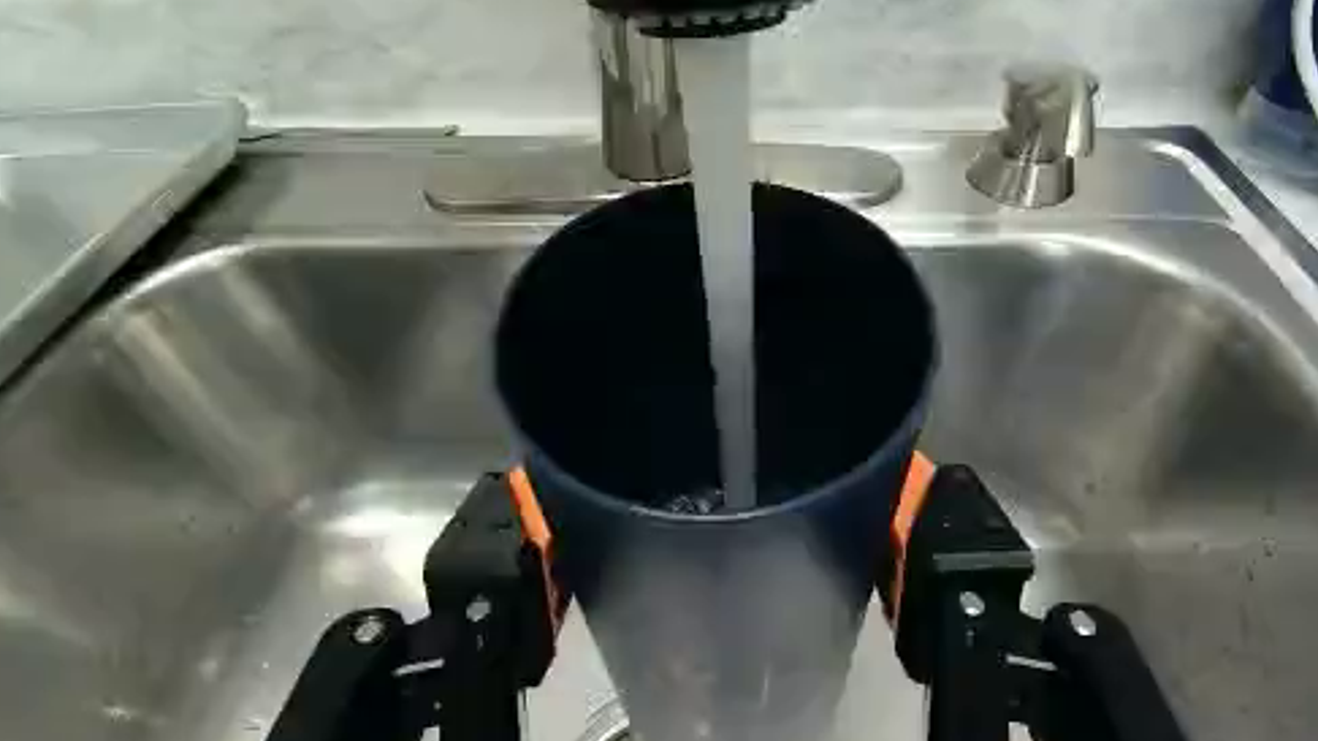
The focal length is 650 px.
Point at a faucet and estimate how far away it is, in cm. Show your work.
Location: (1023, 164)
Opposite edges: (1005, 121), (1088, 154)
Apparent size = sqrt((1088 - 1005)^2 + (154 - 121)^2) = 89 px
Actual size: about 4.2 cm
Depth = focal length * actual size / apparent size = 650 * 4.2 / 89 = 30.7 cm
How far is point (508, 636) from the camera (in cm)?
11.9
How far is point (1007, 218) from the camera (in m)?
0.33
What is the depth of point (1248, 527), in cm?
27.2
